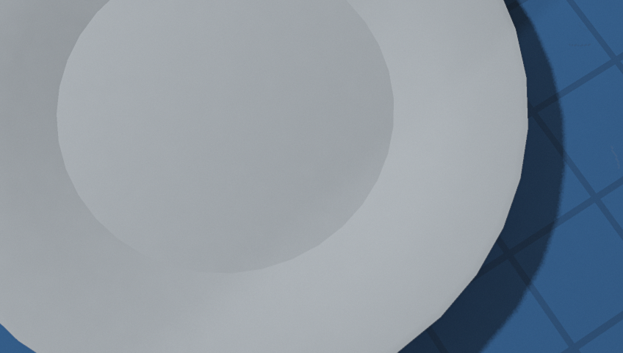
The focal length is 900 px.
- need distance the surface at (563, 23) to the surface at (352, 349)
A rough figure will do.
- approx. 17 cm
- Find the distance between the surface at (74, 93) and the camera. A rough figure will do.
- approx. 36 cm
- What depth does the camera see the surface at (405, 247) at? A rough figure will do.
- approx. 34 cm
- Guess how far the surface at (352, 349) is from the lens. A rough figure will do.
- approx. 32 cm
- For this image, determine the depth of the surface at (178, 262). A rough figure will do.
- approx. 35 cm
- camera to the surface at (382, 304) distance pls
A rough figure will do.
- approx. 33 cm
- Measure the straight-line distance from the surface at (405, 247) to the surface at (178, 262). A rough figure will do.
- approx. 9 cm
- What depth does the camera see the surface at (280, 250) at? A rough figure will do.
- approx. 35 cm
